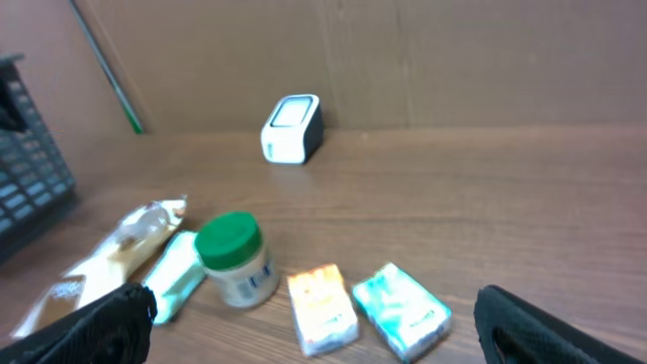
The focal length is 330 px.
How far to the side of the end effector does the green lid located at [227, 239] lie?
Options: right by 9.2 centimeters | left by 9.2 centimeters
left by 9.2 centimeters
How far off is the green lid located at [227, 239] from whoever took this picture?
Options: 6.2 centimeters | 18.6 centimeters | 32.0 centimeters | 10.8 centimeters
32.0 centimeters
